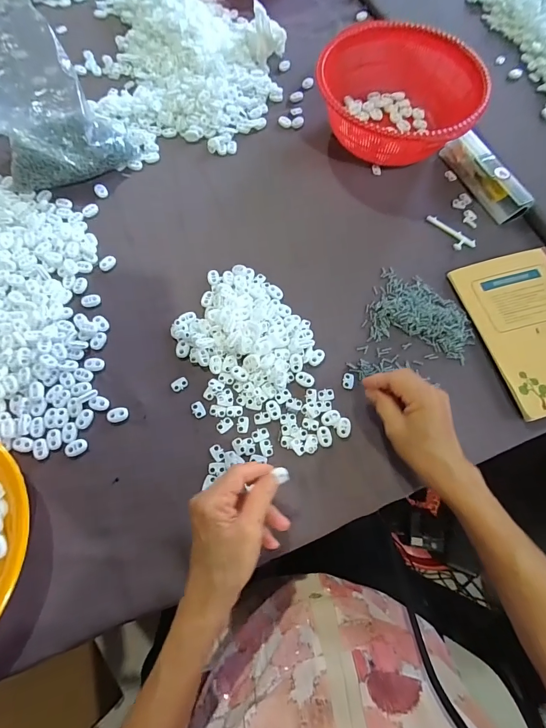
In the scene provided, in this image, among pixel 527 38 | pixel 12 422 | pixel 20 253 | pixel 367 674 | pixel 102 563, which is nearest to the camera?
pixel 367 674

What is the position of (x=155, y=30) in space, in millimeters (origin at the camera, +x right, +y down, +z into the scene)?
(-202, -571, 630)

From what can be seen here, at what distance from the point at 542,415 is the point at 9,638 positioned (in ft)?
1.958

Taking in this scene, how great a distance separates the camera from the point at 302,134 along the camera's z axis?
0.591 m

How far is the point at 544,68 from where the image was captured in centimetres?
63.6

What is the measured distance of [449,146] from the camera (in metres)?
0.563

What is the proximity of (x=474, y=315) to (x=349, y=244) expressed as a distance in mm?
187

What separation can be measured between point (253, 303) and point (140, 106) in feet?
1.305

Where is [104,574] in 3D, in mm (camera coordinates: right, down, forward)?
(-167, 208, 363)

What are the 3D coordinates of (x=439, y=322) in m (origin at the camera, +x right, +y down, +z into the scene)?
(0.209, -0.051, 0.460)

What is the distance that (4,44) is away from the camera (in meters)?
0.458

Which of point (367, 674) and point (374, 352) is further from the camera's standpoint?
point (374, 352)

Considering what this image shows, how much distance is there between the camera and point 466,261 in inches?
19.90

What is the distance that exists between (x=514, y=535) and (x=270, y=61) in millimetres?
791

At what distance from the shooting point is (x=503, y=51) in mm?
668

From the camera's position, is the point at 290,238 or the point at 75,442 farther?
the point at 290,238

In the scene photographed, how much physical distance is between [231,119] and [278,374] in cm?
44.0

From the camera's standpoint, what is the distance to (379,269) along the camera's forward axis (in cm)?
49.8

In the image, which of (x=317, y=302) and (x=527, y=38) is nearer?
(x=317, y=302)

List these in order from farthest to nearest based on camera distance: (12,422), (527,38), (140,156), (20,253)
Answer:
(527,38) → (140,156) → (20,253) → (12,422)

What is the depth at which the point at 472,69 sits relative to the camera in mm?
552

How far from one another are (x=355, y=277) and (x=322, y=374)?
5.85 inches

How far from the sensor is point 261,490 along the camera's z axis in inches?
12.86
